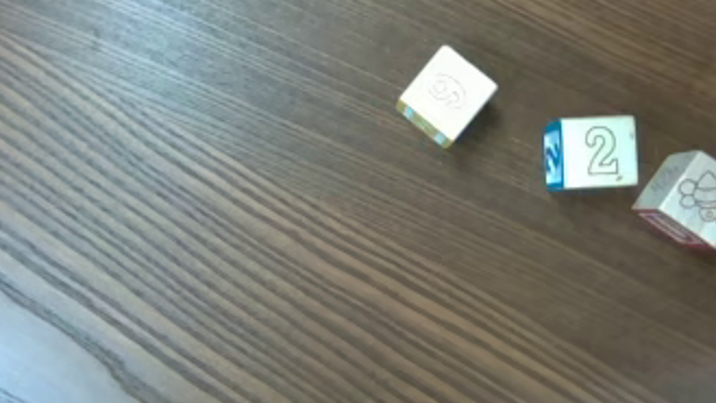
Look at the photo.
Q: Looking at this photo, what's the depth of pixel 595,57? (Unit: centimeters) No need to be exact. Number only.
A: 33
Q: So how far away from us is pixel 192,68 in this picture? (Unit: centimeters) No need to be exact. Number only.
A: 33
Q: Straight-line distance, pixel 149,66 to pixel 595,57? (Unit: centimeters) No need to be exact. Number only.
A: 21
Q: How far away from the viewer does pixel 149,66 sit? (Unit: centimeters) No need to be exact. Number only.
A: 33
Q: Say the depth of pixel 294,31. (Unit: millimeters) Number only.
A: 331
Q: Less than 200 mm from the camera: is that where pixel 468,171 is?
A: no
